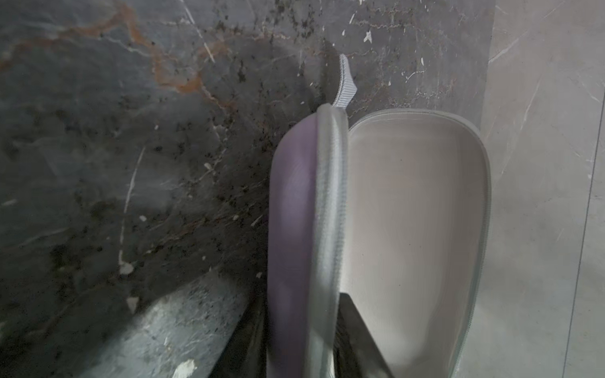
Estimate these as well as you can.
What's the camera's distance to the surface at (512, 202) in centimeters?
57.7 cm
For the log: distance between the surface at (76, 344) and the surface at (398, 36) in centimeters?
25.0 cm
What's the spatial distance between the surface at (541, 33) and the surface at (0, 91) in centimeters?
77.0 cm
More than 3 cm between the camera and the surface at (0, 91)? Yes or no?
yes
